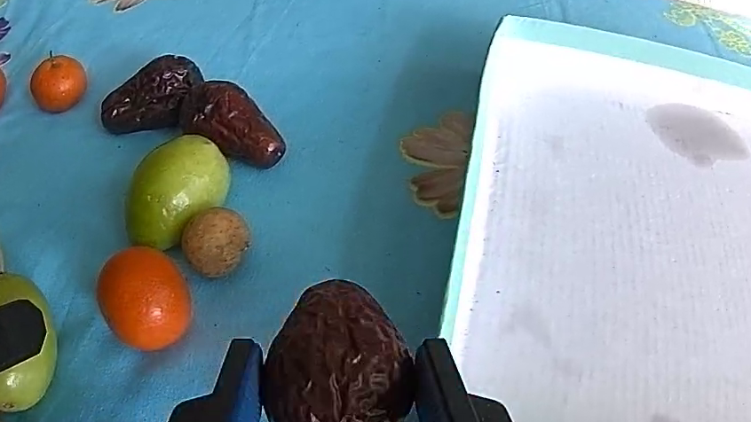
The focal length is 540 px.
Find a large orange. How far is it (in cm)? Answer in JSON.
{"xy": [146, 303], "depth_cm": 16.7}
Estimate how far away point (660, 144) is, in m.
0.228
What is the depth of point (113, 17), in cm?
35.3
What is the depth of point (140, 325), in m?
0.167
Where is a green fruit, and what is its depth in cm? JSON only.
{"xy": [185, 175], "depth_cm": 20.2}
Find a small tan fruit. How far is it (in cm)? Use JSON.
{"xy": [214, 235], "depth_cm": 19.0}
